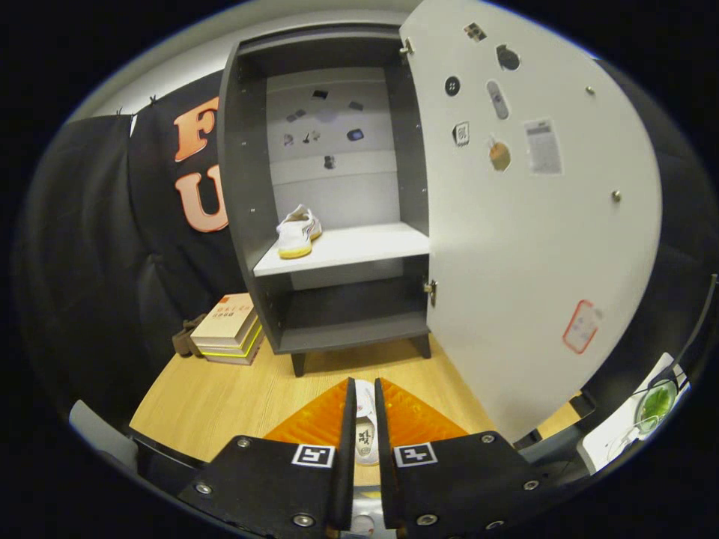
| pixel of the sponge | can't see any sponge |
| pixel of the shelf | (367, 242) |
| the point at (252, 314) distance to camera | 646mm |
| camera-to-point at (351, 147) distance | 593mm |
